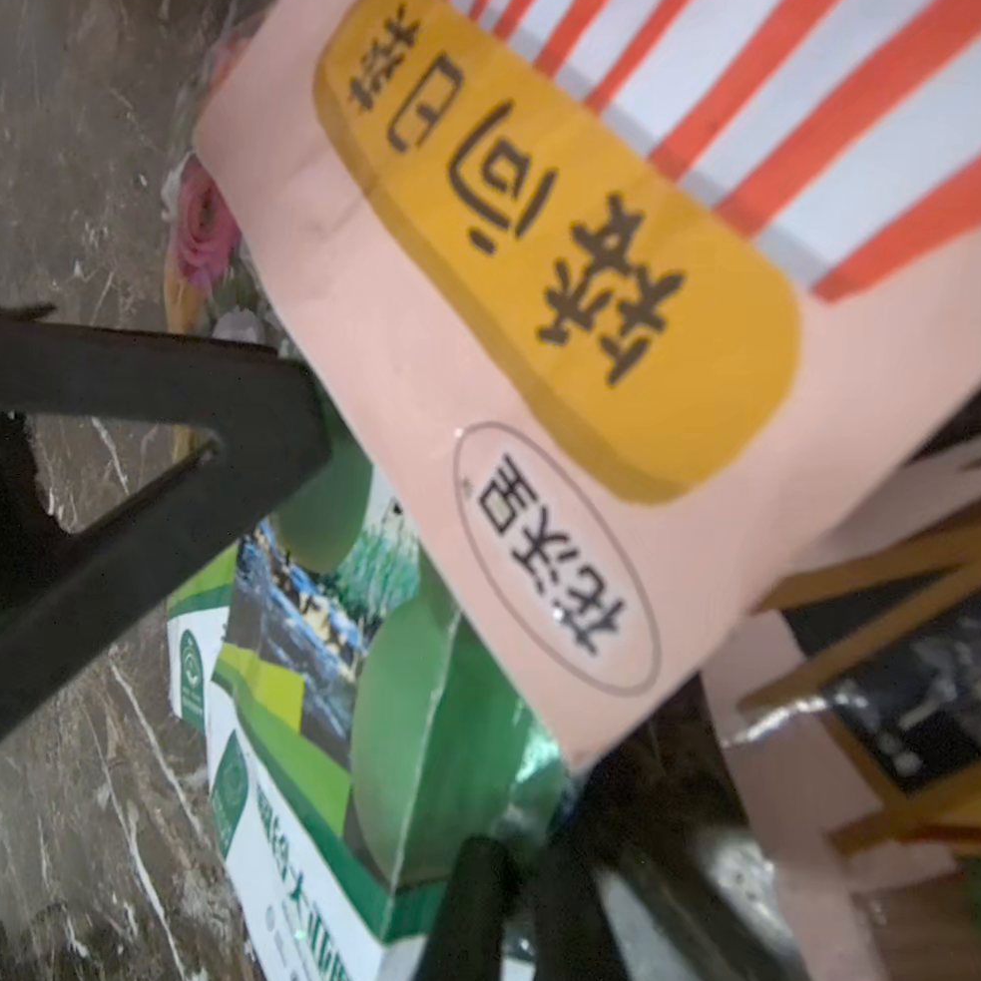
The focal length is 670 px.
Prompt: From the fingertips, how would one move along the gripper's axes to arrive at the overlying peach awning-print packet located at (600, 306)?
Response: 0 in right, 3 in up, 0 in forward

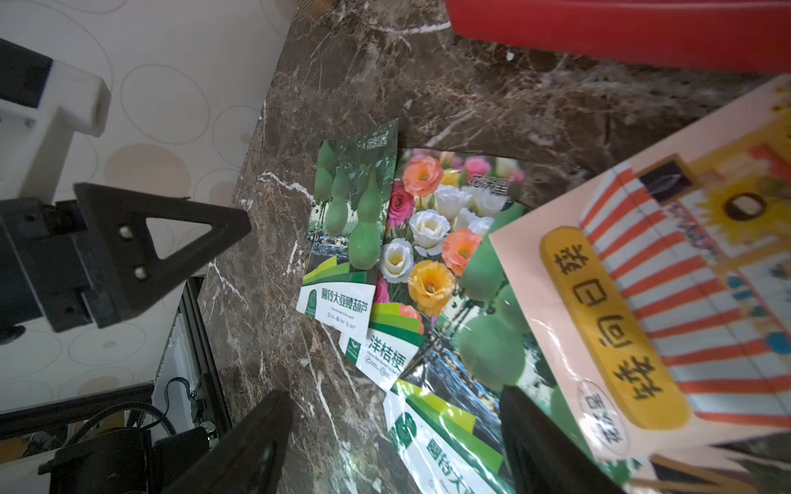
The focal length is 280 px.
Prompt: From the fingertips, how would one move along the gripper's axes to arrive at the peach packet located at (668, 299)?
Response: 5 in right, 1 in up, 1 in forward

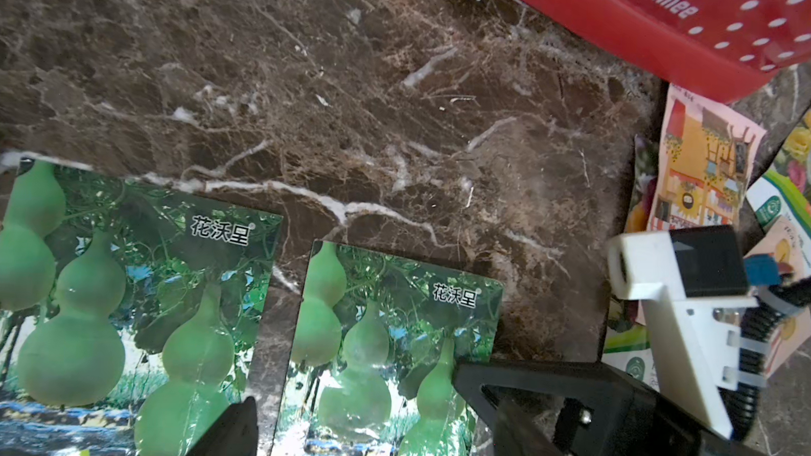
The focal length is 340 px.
Prompt: From the fingertips, how would one move along the gripper's axes to arrive at the buried flower packet located at (642, 171)?
Response: 8 in right, 0 in up, 7 in forward

